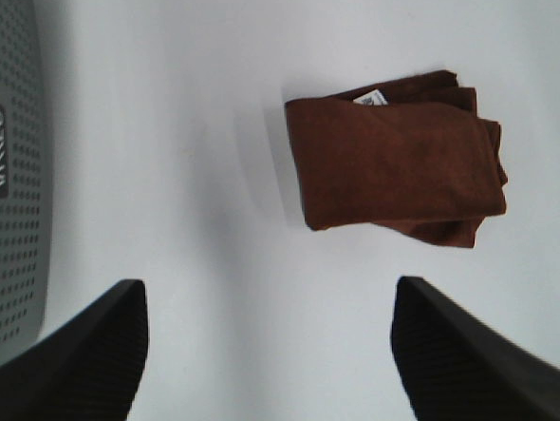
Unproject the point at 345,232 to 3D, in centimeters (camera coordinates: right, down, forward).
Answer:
(5.8, 1.9, 41.1)

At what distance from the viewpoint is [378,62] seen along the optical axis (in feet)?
1.365

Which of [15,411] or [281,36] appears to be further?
[281,36]

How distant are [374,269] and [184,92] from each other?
8.79 inches

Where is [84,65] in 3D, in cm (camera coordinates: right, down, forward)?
(-16.0, -11.9, 37.8)

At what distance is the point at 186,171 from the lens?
1.281 ft

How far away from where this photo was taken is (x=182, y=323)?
390mm

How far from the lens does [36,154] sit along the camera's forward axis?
331 millimetres

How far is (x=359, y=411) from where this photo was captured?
0.412 metres

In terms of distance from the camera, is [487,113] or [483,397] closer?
[483,397]

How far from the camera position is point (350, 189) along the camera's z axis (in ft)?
1.196

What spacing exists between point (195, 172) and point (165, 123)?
0.048 meters

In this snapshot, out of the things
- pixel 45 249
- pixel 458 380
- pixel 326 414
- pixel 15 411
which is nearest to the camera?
pixel 15 411

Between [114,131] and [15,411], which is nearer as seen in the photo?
[15,411]

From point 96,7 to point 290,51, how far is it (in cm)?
16.6

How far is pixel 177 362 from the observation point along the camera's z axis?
0.389 metres

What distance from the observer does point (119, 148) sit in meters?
0.382

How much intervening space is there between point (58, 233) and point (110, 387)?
31.4cm

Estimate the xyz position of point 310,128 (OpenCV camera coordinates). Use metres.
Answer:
(0.025, -0.065, 0.371)

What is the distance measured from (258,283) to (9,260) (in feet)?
0.615

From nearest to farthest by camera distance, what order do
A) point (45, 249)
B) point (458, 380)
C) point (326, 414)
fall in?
1. point (458, 380)
2. point (45, 249)
3. point (326, 414)

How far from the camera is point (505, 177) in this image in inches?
16.68

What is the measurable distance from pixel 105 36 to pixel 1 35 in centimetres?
10.8
